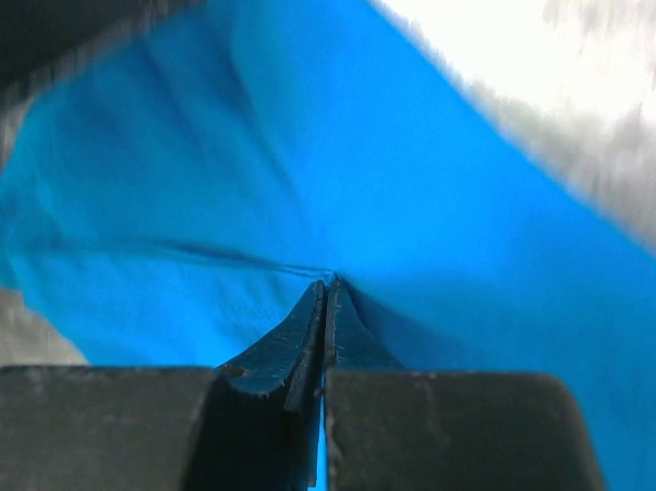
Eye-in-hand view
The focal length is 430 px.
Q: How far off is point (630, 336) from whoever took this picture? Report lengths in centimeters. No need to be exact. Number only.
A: 12
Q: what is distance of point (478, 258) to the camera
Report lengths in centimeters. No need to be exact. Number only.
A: 13
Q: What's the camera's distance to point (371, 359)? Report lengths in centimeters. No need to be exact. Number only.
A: 8
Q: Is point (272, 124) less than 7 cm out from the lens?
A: No
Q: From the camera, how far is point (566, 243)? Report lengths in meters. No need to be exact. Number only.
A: 0.12
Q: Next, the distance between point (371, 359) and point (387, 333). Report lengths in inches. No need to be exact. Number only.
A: 3
